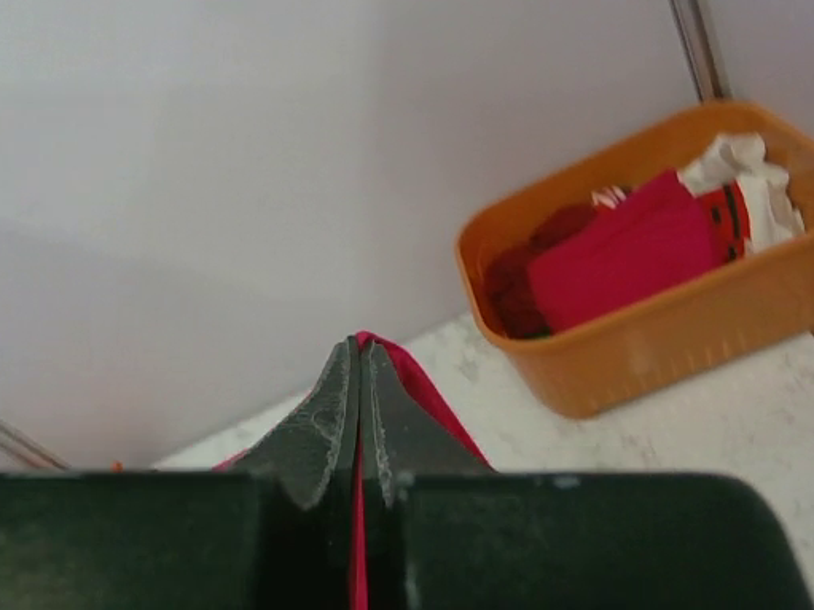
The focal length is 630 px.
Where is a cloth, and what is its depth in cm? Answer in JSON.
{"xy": [652, 244], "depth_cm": 67.9}
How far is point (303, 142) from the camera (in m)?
0.788
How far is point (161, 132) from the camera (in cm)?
77.2
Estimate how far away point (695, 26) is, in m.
0.709
